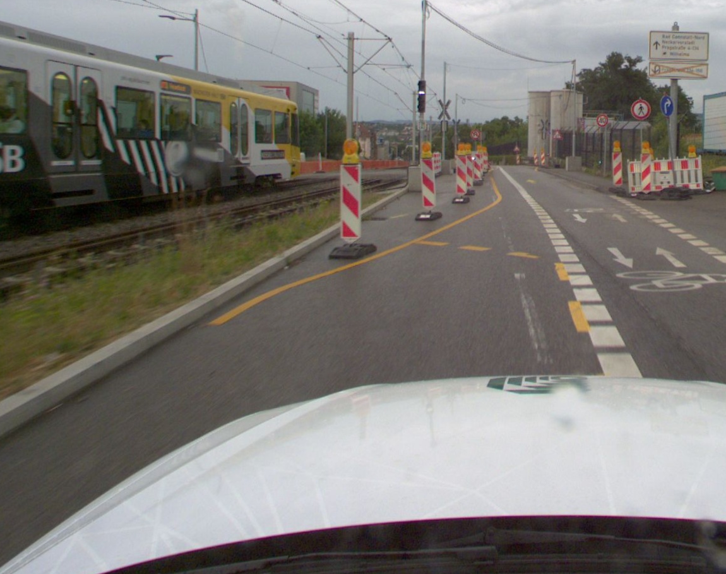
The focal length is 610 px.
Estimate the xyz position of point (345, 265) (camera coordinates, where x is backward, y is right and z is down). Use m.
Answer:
(-8.34, -0.17, -0.28)

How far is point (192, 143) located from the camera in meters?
17.9

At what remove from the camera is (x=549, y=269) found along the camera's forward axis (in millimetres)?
7236

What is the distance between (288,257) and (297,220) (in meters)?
2.84

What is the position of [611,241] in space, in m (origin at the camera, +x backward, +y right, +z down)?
(-8.98, 3.80, -0.57)

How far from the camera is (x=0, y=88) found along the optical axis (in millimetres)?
14797

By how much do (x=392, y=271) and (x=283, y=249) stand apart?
7.21ft

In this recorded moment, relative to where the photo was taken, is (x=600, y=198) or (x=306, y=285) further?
(x=600, y=198)

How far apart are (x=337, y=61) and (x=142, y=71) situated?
1710cm

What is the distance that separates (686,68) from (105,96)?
15178 millimetres

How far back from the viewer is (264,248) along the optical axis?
9.34 metres

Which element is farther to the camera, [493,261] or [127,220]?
[127,220]

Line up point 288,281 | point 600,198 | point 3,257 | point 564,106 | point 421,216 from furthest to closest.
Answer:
point 564,106 > point 600,198 > point 421,216 > point 3,257 > point 288,281

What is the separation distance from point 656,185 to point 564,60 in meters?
18.5

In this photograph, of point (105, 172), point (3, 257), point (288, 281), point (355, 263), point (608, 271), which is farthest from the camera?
point (105, 172)

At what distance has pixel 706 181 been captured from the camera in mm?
16485

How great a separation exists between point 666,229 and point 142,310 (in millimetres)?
8001

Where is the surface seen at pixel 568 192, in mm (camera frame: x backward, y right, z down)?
(-18864, 6583, -2791)

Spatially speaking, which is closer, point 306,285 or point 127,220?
point 306,285

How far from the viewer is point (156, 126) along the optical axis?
16265 mm

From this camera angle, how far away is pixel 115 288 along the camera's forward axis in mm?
6754

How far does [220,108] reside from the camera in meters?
19.3

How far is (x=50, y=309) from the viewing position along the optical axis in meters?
5.67
